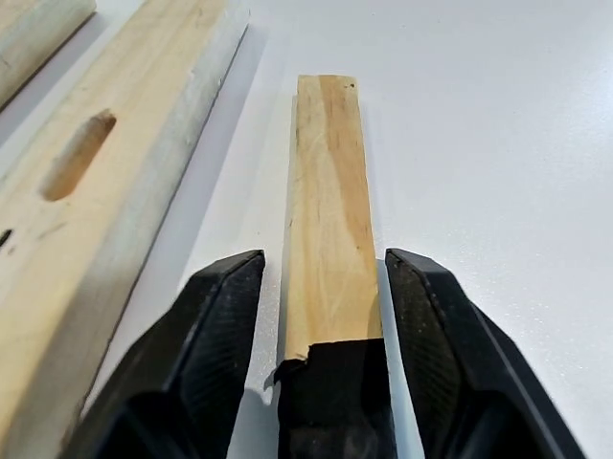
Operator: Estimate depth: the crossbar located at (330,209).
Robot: 4.0 in
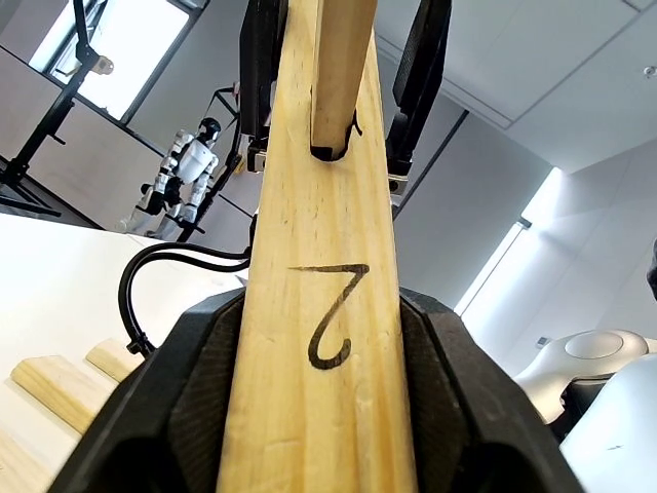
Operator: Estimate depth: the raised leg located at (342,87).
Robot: 3.5 in
